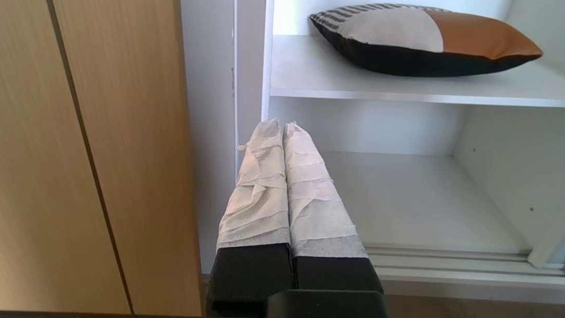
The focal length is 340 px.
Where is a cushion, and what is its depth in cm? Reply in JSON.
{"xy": [424, 38], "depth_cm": 69.5}
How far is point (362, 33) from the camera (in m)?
0.727
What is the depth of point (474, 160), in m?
1.142
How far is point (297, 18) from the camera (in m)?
1.037
